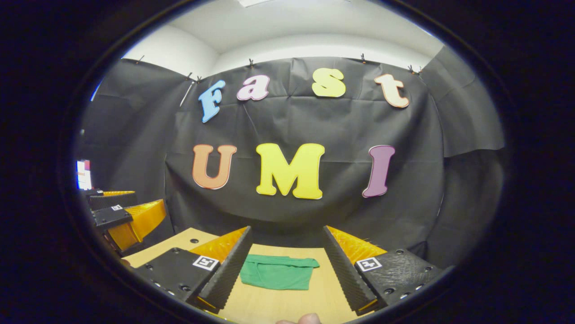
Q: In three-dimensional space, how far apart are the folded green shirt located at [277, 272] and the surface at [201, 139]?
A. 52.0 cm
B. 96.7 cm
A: B. 96.7 cm
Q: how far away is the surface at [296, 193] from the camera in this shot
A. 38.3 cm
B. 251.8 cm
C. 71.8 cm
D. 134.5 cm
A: C. 71.8 cm
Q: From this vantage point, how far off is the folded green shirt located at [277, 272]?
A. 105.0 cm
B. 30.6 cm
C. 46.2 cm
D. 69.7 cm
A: C. 46.2 cm
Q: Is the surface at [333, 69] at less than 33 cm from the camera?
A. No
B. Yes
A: A. No
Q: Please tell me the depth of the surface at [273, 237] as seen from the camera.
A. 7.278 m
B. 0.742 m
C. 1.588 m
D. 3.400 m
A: B. 0.742 m
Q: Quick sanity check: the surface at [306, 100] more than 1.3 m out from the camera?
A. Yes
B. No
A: B. No
